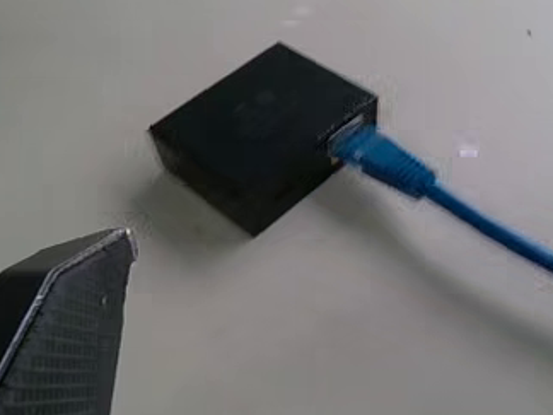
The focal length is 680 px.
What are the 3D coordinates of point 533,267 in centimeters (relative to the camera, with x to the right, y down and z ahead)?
(6.7, 1.6, 17.2)

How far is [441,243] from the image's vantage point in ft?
0.60

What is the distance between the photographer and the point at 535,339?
0.514 feet

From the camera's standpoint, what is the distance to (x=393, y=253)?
185 mm

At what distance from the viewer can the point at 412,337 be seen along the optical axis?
0.542 ft

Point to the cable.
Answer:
(393, 169)

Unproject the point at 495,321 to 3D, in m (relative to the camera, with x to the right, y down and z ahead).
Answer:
(0.054, 0.028, 0.163)

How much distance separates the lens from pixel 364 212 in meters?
0.20

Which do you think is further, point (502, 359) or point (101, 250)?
point (502, 359)

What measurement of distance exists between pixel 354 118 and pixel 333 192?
0.02 metres

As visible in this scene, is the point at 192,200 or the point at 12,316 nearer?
the point at 12,316

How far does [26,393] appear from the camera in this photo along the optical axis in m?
0.07

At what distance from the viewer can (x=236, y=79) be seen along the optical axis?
221 millimetres

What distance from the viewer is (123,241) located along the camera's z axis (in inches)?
3.90

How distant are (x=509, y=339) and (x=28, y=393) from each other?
0.12 metres

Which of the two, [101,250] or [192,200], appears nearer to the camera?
[101,250]

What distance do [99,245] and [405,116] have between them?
0.15m
